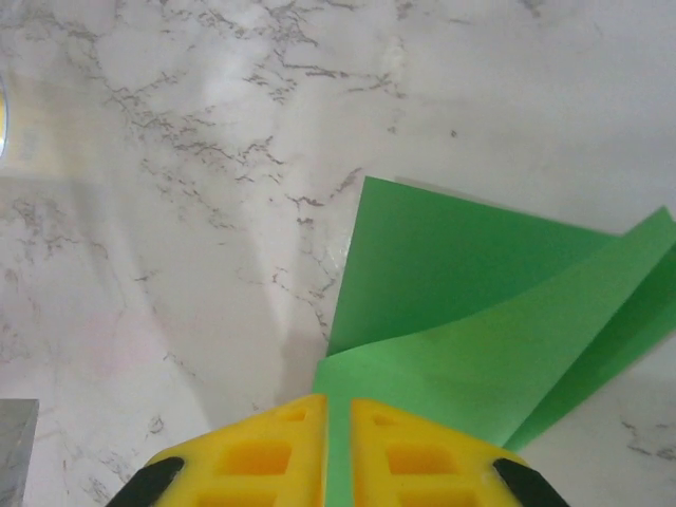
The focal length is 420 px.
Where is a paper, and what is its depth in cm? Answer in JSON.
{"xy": [526, 289], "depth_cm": 10.1}
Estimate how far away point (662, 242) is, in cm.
8.5
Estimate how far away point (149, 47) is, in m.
0.188
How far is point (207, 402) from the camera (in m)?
0.176
